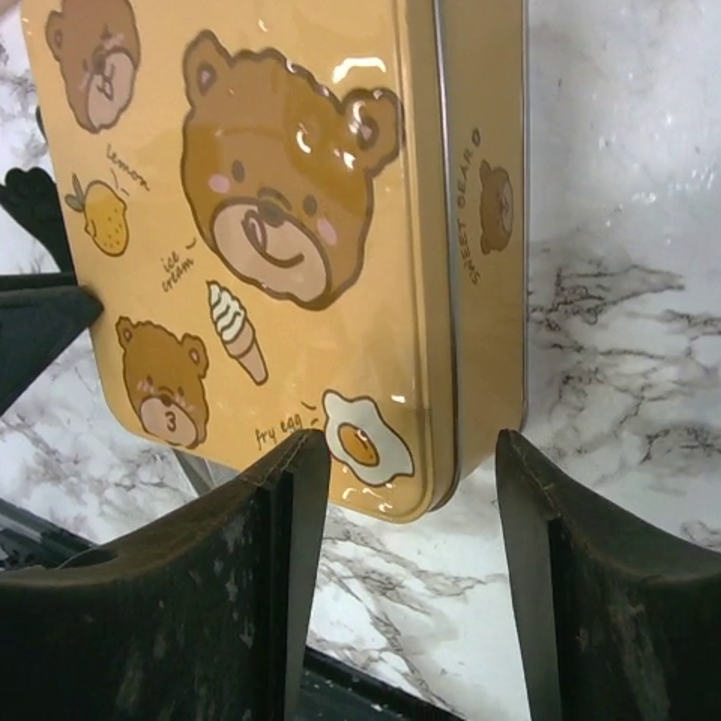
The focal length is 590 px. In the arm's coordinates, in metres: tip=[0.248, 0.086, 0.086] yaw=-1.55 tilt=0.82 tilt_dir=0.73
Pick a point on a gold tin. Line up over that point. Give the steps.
Gold tin: at (293, 187)
Spot straight below the gripper: (451, 416)
Offset right in the image: about -0.045 m
Offset up in the image: about 0.062 m
Image right, in the arm's axes = (cos(yaw), sin(yaw)) = (cos(-1.55), sin(-1.55)) = (0.021, -1.000)
Image up, in the arm's axes = (-sin(yaw), cos(yaw)) = (1.000, 0.021)
Move = offset right * image right + offset up * image up = -0.045 * (0.021, -1.000) + 0.062 * (1.000, 0.021) = (0.061, 0.046) m
New position = tip + move = (0.248, 0.086) + (0.061, 0.046) = (0.309, 0.132) m
Distance to move = sqrt(0.061^2 + 0.046^2) = 0.076 m
Lined up before the move (within 0.02 m)? 0.076 >= 0.02, so no
